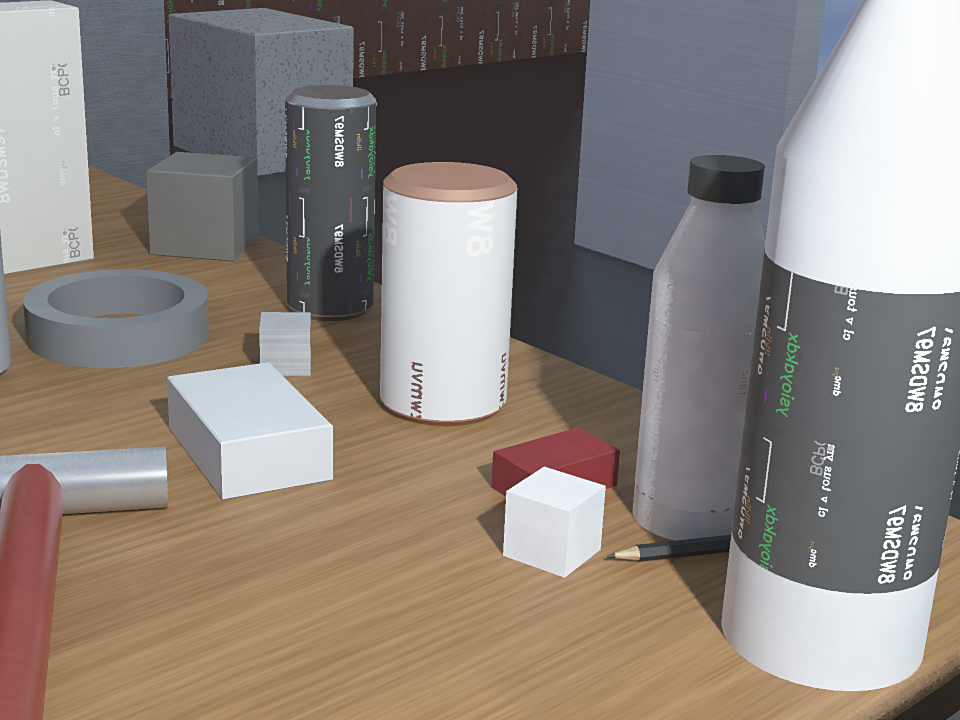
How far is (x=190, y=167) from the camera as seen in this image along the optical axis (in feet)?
3.129

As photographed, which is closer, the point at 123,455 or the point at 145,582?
the point at 145,582

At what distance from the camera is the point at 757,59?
2806 millimetres

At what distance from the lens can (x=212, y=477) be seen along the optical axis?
636 mm

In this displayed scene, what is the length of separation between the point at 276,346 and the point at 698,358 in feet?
0.889

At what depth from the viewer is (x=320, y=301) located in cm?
84.4

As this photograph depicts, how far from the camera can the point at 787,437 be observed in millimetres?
486

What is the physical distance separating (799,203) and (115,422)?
38.1 cm

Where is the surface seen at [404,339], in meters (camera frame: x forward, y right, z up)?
(0.699, -0.037, 0.010)

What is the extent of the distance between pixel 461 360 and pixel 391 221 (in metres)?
0.076

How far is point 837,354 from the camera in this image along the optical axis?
0.466 metres

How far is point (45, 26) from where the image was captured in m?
0.879

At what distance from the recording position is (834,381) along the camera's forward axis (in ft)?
1.539

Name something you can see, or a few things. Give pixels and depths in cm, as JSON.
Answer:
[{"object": "box", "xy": [249, 430], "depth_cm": 63.0}, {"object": "can", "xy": [330, 200], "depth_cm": 82.2}]

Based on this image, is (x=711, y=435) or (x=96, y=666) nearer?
(x=96, y=666)

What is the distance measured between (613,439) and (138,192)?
55.8 centimetres

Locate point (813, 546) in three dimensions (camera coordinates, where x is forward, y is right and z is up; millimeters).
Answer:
(491, 116, -65)

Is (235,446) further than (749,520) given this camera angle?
Yes
